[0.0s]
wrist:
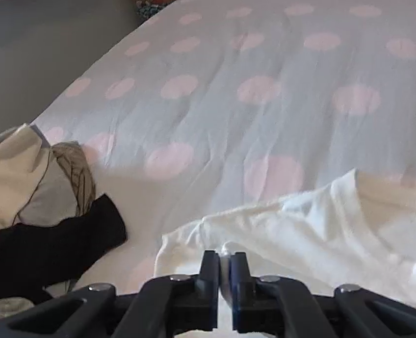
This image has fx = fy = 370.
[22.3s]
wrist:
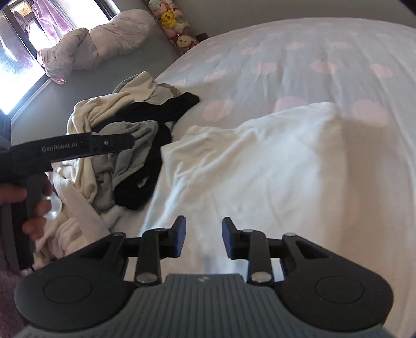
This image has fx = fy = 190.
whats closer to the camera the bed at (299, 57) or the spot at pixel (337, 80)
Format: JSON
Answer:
{"estimate": "spot at pixel (337, 80)"}
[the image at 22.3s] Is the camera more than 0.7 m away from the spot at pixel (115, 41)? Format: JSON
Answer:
{"estimate": true}
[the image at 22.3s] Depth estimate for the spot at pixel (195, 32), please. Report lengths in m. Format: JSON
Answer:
{"estimate_m": 1.672}
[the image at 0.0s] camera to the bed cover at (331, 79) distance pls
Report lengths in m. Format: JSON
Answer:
{"estimate_m": 0.527}
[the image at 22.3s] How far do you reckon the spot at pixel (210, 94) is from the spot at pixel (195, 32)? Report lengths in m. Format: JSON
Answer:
{"estimate_m": 1.790}
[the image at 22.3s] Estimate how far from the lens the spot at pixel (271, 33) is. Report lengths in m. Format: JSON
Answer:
{"estimate_m": 0.609}
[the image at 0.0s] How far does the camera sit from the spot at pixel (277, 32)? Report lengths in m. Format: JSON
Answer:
{"estimate_m": 0.690}
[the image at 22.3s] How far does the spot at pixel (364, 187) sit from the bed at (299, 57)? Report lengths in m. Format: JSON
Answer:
{"estimate_m": 0.392}
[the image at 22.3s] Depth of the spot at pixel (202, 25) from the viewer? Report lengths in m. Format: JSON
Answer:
{"estimate_m": 1.557}
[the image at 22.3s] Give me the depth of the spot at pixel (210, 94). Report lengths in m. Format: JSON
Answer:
{"estimate_m": 0.452}
